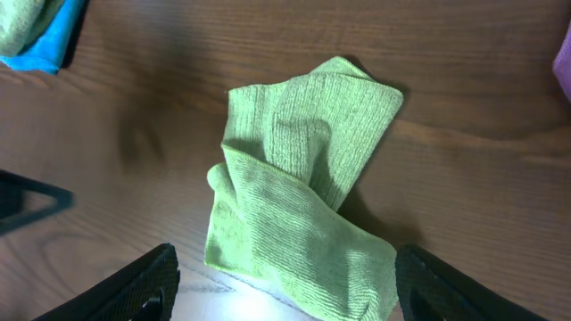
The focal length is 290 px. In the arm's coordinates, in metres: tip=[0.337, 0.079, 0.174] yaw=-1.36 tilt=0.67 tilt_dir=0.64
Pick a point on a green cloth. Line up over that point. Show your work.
Green cloth: pixel (308, 123)
Spot straight below the gripper: (338, 232)
Offset right in the image ≈ -0.028 m
Offset up in the image ≈ 0.096 m
Image right, in the arm's axes = (cos(yaw), sin(yaw)) = (cos(-1.36), sin(-1.36)) = (0.209, -0.978)
Image up, in the arm's axes = (-sin(yaw), cos(yaw)) = (0.978, 0.209)
Move = offset right × image right + offset up × image up = -0.028 × (0.209, -0.978) + 0.096 × (0.978, 0.209) = (0.088, 0.047) m
Goal = tip + move = (0.337, 0.079) + (0.088, 0.047) = (0.425, 0.126) m
Distance to move = √(0.088² + 0.047²) = 0.100 m
Already lined up (within 0.02 m)? 0.100 ≥ 0.02, so no
